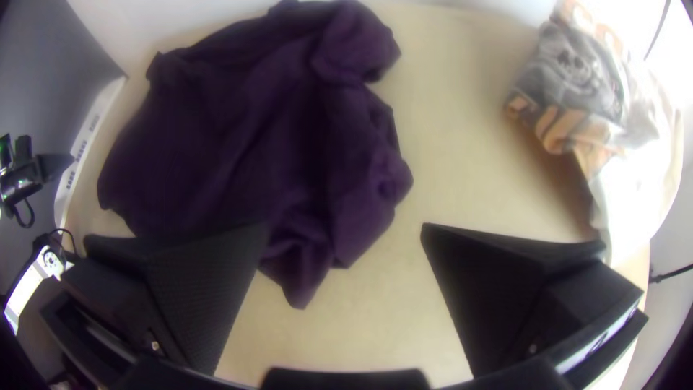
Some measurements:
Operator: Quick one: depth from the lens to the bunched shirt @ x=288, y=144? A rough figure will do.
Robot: 23 centimetres
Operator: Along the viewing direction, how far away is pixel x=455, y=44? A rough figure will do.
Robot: 30 centimetres
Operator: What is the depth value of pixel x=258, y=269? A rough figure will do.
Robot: 21 centimetres
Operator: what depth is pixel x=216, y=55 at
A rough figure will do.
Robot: 37 centimetres
